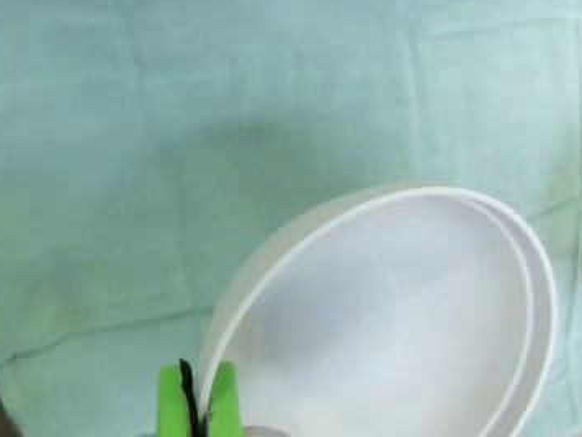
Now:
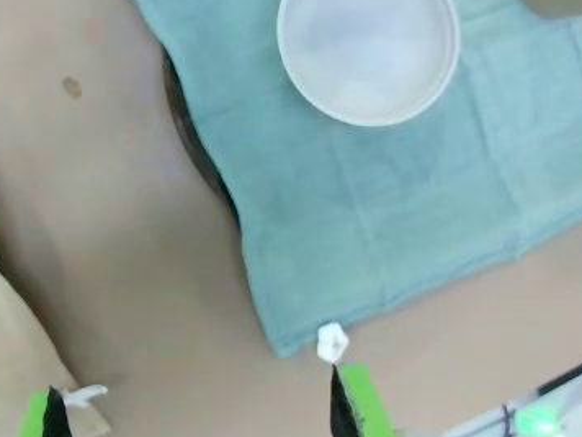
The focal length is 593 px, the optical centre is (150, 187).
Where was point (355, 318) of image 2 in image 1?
out of view
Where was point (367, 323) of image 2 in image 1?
out of view
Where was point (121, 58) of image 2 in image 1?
out of view
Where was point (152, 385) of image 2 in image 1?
out of view
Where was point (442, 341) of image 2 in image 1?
out of view
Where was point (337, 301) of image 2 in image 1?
out of view
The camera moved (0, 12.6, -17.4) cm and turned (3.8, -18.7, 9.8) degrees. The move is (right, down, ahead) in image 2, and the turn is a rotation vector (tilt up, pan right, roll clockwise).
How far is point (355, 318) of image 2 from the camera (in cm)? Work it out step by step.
Match in image 1: out of view, so can't triangulate
Depth ≈ 38.1 cm
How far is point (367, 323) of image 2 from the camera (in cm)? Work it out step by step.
Match in image 1: out of view, so can't triangulate
Depth ≈ 39.1 cm
